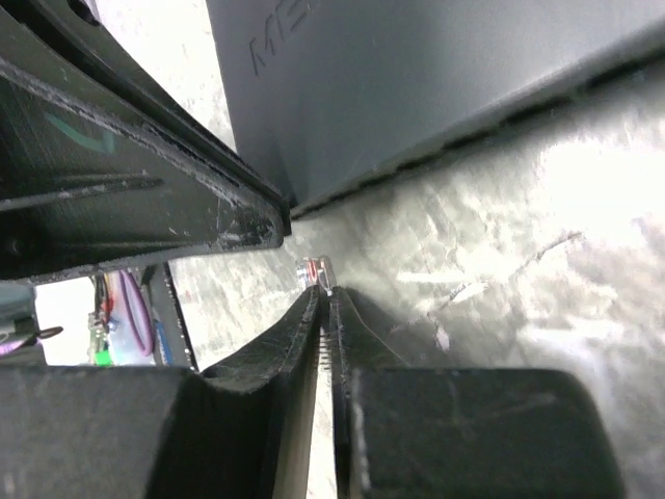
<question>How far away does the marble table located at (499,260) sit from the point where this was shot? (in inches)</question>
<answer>Approx. 3.9 inches.</answer>
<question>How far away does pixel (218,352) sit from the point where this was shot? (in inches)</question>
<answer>Approx. 10.9 inches.</answer>
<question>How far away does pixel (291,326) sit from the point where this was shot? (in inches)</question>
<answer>Approx. 4.0 inches.</answer>
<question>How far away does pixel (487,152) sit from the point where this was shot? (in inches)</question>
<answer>Approx. 3.8 inches.</answer>
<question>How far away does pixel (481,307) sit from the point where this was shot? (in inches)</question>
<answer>Approx. 4.1 inches.</answer>
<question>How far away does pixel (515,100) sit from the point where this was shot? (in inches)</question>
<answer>Approx. 2.5 inches.</answer>
